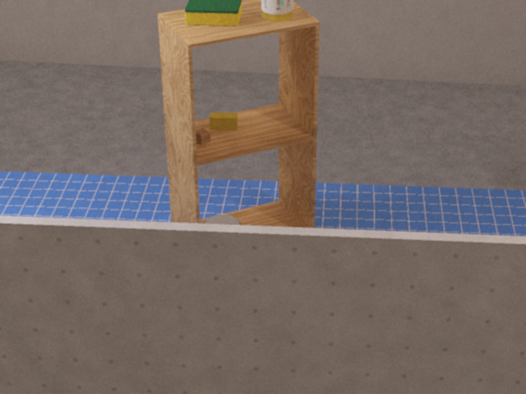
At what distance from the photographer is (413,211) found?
2.332m

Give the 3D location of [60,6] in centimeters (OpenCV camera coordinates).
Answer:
(-91.3, -86.1, 456.5)

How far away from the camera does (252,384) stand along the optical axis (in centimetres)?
164.5

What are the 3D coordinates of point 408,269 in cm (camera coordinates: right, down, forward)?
(21.6, 10.8, 150.1)

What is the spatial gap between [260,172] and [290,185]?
1.574m

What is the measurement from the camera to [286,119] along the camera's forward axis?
7.097 feet

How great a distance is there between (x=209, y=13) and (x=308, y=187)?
1.495 ft

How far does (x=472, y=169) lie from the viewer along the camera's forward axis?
3853mm

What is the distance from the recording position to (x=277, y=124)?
2.144 m

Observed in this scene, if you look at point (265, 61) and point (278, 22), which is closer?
point (278, 22)

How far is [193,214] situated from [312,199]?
26.7 cm

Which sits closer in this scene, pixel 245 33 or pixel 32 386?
pixel 32 386

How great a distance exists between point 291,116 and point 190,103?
0.308 meters

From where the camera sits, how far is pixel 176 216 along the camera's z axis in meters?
2.214

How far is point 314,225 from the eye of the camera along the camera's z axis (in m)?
2.212

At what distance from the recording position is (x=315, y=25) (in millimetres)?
1964

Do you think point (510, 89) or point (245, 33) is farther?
point (510, 89)
